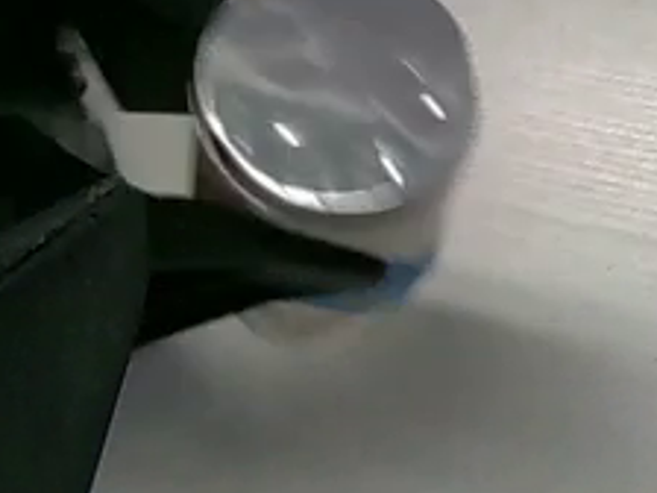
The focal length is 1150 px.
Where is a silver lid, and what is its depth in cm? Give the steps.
Position in the image: (335, 80)
Edges: (195, 89), (473, 89)
Size in pixels = 473 − 195 = 278 px
True size ≈ 5.7 cm
Depth = focal length × true size ÷ size in pixels = 1150 × 5.7 ÷ 278 = 23.6 cm
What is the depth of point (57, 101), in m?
0.270
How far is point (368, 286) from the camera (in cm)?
29.8
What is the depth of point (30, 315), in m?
0.113
